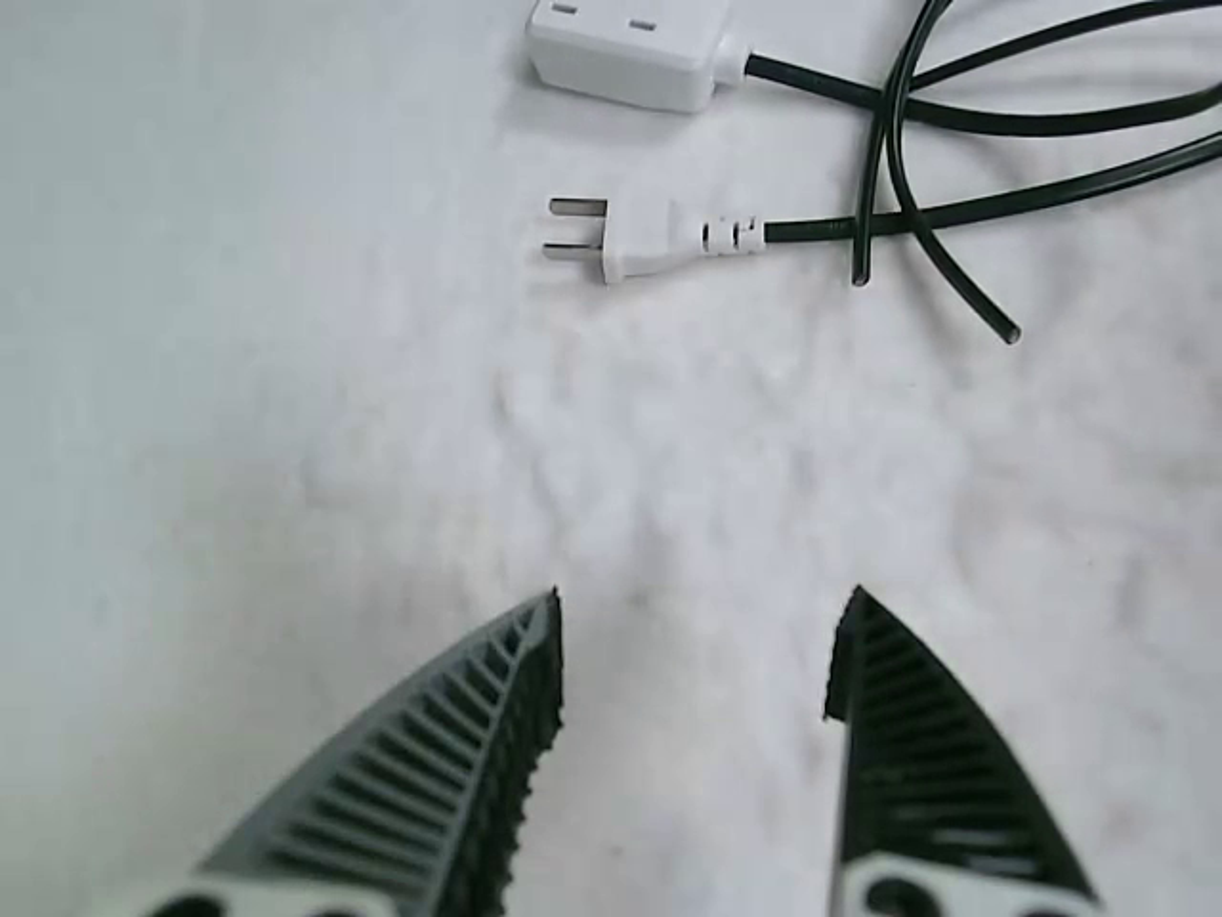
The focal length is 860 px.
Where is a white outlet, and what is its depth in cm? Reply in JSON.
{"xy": [632, 48], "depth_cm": 21.2}
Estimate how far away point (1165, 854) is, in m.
0.149
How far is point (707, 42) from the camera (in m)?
0.210
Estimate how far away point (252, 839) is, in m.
0.082
